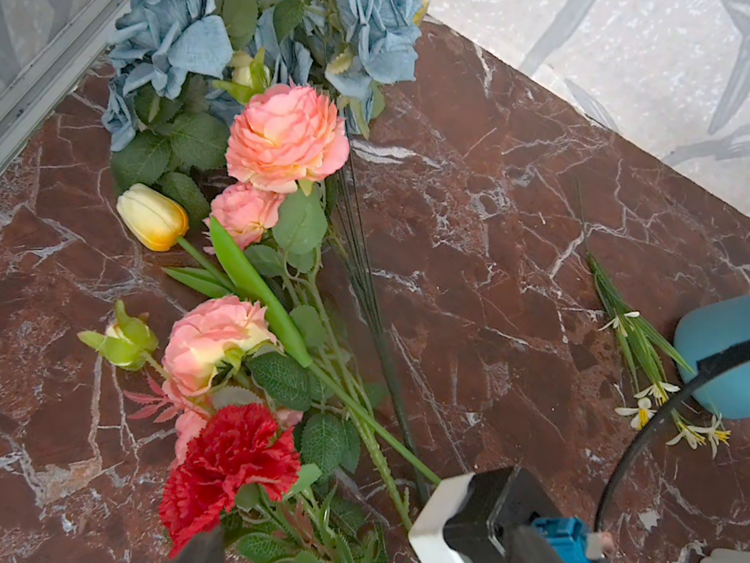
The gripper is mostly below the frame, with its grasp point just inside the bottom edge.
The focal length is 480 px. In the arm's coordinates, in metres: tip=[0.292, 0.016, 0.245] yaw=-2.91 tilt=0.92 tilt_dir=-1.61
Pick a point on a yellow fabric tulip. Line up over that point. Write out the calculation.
Yellow fabric tulip: pixel (154, 215)
Spot straight below the gripper: (252, 523)
Gap right in the picture: about -0.076 m
Gap up in the picture: about 0.169 m
Picture right, in the arm's axes = (cos(yaw), sin(yaw)) = (cos(-2.91), sin(-2.91)) = (-0.973, -0.230)
Picture up, in the arm's axes = (-sin(yaw), cos(yaw)) = (0.230, -0.973)
Move = gap right * picture right + gap up * picture up = -0.076 * (-0.973, -0.230) + 0.169 * (0.230, -0.973) = (0.113, -0.147) m
Goal = tip + move = (0.292, 0.016) + (0.113, -0.147) = (0.405, -0.131) m
Length of the move = sqrt(0.113^2 + (-0.147)^2) = 0.185 m
Lined up before the move (within 0.02 m)? 0.185 >= 0.02, so no
